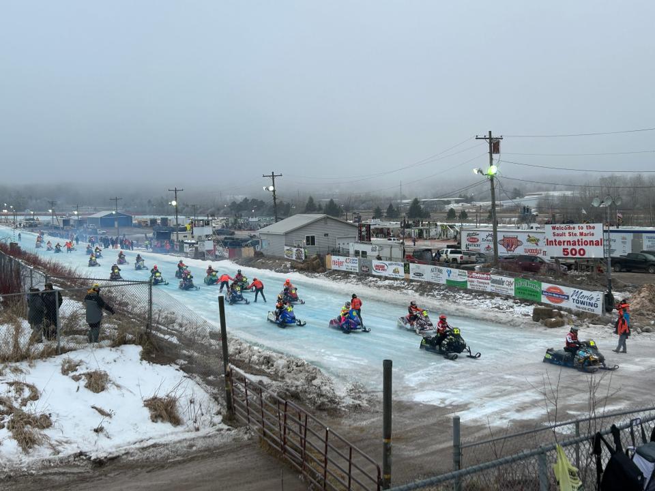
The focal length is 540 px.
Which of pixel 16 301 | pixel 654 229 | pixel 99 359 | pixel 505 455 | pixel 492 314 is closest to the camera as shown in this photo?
pixel 505 455

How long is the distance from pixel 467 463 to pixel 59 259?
49412 mm

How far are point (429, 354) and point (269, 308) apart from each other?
1074 centimetres

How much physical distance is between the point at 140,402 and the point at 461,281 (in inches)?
864

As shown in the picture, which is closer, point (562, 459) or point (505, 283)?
point (562, 459)

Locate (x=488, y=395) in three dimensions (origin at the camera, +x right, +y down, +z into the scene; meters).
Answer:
(4.01, 3.74, 13.48)

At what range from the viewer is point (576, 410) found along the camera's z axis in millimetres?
12273

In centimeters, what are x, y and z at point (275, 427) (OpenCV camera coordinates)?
(-94, 328, 978)

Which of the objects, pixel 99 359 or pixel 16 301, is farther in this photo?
pixel 16 301

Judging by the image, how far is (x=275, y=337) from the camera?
20.5 m

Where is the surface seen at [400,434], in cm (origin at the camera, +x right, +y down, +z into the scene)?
(148, 380, 1093)

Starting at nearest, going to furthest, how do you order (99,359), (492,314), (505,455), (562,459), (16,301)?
(562,459) → (505,455) → (99,359) → (16,301) → (492,314)

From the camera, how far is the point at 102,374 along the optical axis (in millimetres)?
10734

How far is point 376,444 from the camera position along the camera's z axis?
10.3 metres

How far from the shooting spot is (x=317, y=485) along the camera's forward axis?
25.6 feet

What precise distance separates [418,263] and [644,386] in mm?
21235

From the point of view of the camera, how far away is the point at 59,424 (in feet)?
30.7

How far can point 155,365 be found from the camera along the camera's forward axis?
11844mm

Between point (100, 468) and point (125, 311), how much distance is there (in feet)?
23.4

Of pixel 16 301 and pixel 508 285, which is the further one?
pixel 508 285

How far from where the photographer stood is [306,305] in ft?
91.6

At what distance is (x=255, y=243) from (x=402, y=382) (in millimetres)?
43986

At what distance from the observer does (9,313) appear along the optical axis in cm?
1306
